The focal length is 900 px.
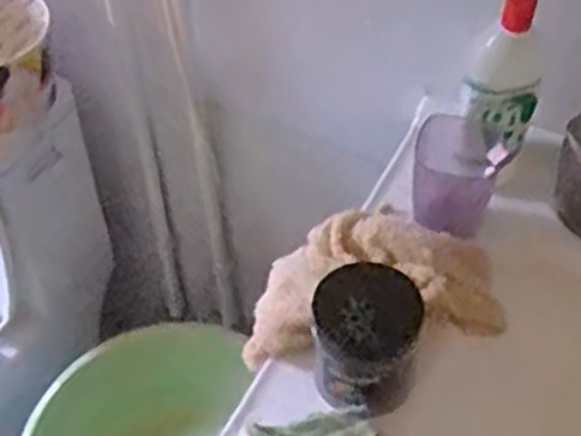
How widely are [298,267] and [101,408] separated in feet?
1.785

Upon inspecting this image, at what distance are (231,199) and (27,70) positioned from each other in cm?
40.8

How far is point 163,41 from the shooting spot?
1.150m

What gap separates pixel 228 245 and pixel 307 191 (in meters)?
0.149

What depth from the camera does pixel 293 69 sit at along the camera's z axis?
1.239m

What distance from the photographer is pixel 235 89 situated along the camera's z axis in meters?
1.246

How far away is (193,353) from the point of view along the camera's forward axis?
1264 millimetres

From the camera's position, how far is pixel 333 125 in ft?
4.350

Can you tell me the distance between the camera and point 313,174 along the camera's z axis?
4.485 feet

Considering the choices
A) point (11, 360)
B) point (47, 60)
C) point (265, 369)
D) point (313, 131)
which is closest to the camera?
point (265, 369)

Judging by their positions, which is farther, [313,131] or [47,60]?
[313,131]

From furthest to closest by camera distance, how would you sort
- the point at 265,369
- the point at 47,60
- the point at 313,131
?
the point at 313,131
the point at 47,60
the point at 265,369

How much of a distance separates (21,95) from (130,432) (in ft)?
1.644

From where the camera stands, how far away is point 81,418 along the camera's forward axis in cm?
122.0

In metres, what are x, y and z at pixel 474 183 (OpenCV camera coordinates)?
(0.160, -0.030, 0.791)

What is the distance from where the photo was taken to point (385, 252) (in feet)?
2.599

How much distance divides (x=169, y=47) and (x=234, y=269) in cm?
40.1

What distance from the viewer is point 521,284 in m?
0.806

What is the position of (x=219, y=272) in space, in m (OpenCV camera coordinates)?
(-0.113, 0.085, 1.408)

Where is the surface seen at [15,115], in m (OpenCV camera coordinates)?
(-0.337, -0.125, 1.079)

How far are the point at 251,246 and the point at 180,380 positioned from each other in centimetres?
25.0

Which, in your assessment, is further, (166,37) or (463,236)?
(166,37)
